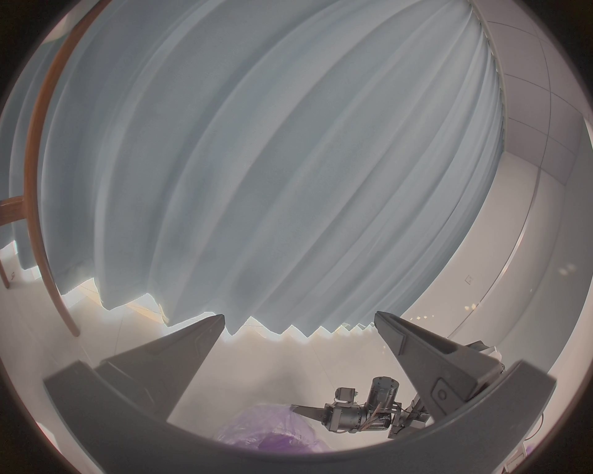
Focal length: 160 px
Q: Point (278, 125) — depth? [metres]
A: 0.231
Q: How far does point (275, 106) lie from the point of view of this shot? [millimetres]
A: 219
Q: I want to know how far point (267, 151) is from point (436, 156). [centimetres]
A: 62.1
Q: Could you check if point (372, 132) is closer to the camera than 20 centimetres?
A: nope
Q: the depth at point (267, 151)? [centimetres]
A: 26.1
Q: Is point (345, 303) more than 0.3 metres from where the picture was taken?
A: yep
